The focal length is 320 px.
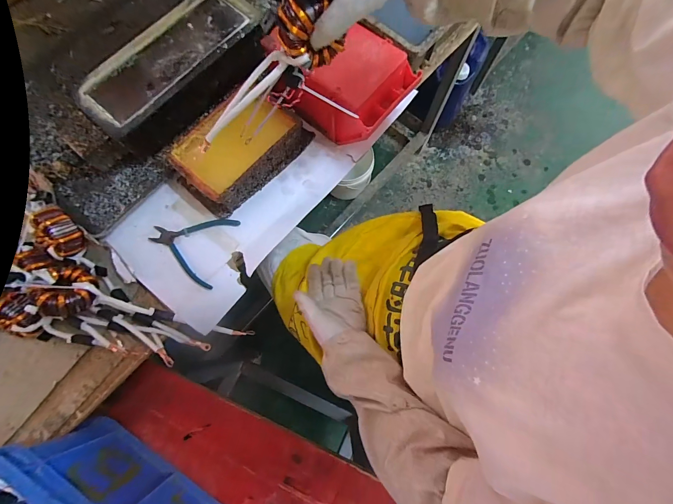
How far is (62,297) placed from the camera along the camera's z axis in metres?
0.47

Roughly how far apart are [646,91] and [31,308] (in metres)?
0.77

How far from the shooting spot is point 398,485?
350 mm

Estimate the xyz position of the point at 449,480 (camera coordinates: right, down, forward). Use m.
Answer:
(0.108, 0.218, 0.301)

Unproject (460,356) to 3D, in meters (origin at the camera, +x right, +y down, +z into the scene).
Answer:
(0.094, 0.080, 0.240)

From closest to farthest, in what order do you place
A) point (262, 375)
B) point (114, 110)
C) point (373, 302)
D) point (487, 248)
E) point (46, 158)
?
point (487, 248), point (373, 302), point (114, 110), point (46, 158), point (262, 375)

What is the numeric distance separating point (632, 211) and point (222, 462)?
0.63m

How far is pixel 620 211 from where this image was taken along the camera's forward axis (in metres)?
0.20

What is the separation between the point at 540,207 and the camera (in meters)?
0.24

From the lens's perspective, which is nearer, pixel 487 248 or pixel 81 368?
pixel 487 248

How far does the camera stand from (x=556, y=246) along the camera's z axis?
8.81 inches

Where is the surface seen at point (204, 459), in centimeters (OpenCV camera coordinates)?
(-22.3, 35.0, 53.4)

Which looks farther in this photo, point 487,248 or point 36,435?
point 36,435

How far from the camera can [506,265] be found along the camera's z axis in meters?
0.25

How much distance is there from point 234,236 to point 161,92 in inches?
10.49

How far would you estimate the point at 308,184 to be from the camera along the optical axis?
0.58 metres

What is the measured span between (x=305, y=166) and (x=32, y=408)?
60.6cm

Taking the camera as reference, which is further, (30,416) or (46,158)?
(46,158)

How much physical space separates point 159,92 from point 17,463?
0.55 metres

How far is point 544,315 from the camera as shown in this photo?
0.20 meters

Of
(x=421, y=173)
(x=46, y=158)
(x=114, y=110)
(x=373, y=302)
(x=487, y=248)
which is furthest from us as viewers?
(x=421, y=173)

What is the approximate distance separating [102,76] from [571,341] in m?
0.74

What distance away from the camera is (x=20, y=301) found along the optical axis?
47.4 centimetres
